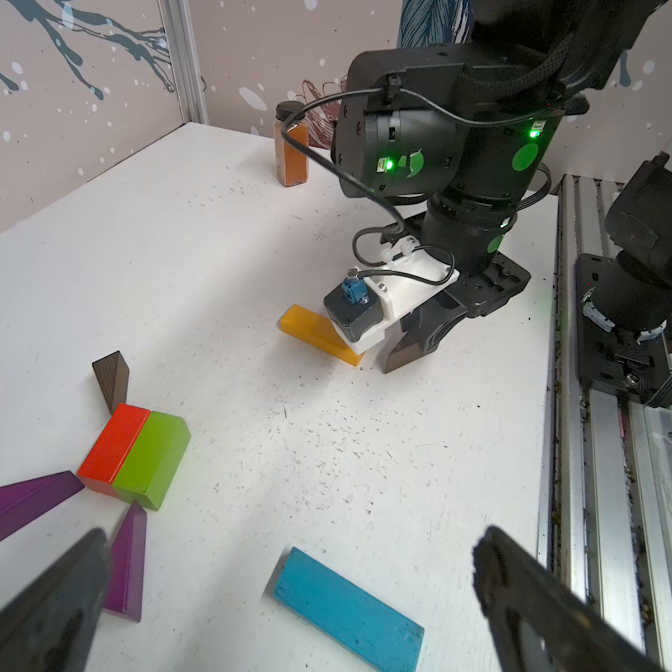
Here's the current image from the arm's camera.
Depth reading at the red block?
Roughly 27.8 cm.
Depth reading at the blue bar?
Roughly 22.6 cm.
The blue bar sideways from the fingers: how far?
Right 4.7 cm.
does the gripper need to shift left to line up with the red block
Yes.
